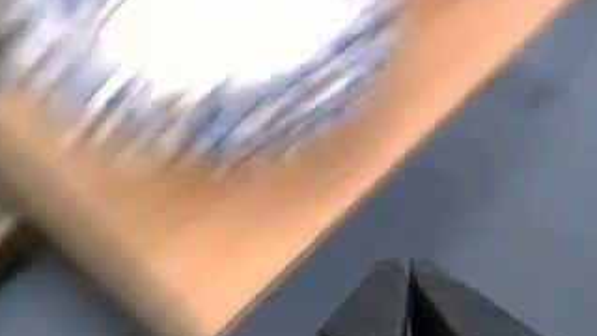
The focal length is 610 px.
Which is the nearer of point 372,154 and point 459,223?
point 372,154

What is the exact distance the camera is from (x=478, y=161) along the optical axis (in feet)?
1.64

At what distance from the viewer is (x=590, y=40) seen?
58.5 cm

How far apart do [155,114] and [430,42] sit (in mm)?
182

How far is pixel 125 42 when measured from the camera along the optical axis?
0.30m

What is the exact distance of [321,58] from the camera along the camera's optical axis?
274 mm

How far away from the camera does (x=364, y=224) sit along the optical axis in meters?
0.47

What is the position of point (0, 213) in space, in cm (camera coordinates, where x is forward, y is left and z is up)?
(47.2, 22.2, -3.5)

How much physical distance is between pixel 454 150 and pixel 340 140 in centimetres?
21.5

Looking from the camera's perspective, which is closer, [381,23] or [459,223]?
[381,23]

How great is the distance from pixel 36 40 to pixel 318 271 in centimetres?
25.0

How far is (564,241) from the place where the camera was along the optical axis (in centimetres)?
45.2

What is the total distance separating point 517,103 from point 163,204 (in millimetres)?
363

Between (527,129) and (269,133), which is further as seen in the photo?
(527,129)

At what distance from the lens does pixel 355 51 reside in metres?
0.27

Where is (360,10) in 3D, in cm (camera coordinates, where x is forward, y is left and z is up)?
(30.7, -3.3, 8.0)

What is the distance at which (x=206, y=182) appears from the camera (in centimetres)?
30.8

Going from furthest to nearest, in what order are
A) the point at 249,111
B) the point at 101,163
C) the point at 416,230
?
the point at 416,230 → the point at 101,163 → the point at 249,111

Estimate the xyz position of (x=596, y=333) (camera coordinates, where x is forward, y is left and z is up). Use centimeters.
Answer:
(40.8, -21.2, -11.7)

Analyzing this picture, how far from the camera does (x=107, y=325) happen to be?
42.6 centimetres

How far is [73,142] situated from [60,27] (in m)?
0.06

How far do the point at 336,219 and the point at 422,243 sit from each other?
0.18m

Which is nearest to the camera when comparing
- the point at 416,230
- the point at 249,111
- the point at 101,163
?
the point at 249,111
